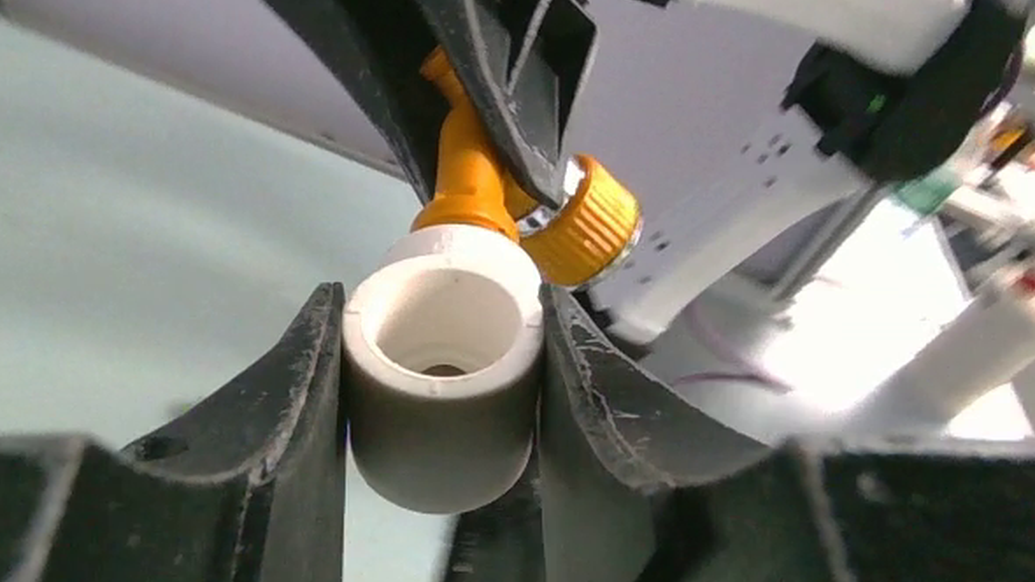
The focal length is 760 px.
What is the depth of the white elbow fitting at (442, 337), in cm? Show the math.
True size ≈ 5.3 cm
Edge pixels: (442, 225), (442, 512)
Size in pixels = 512 − 225 = 287 px
Distance = focal length × true size ÷ size in pixels = 760 × 5.3 ÷ 287 = 14.0 cm
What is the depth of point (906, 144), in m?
0.441
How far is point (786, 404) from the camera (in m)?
0.773
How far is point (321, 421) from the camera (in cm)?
8.1
